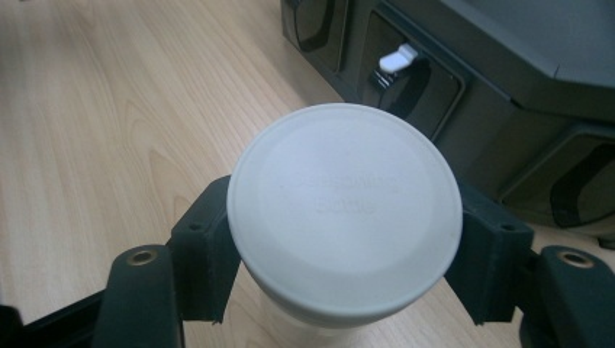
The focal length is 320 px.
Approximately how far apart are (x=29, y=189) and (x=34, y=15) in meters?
0.30

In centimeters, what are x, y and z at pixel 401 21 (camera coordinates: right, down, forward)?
(6.0, -9.8, 20.1)

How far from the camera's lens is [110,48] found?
1.283 ft

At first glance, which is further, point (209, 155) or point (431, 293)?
point (209, 155)

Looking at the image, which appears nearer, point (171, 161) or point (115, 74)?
point (171, 161)

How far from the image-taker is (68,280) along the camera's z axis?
238mm

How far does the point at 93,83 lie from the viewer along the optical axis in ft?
1.17

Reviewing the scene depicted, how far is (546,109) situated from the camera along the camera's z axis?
0.15 metres

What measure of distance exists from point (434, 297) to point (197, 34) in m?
0.40

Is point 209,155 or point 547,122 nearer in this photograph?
point 547,122

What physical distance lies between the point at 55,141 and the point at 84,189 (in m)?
0.07

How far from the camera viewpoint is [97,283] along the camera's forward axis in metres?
0.24

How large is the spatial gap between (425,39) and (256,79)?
0.22 m

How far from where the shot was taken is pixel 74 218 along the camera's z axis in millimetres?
267

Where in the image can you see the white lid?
(344, 210)

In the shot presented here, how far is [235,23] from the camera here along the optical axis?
422mm

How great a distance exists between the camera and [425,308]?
9.15 inches

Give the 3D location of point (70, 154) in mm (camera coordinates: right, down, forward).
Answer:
(-228, -20, 303)
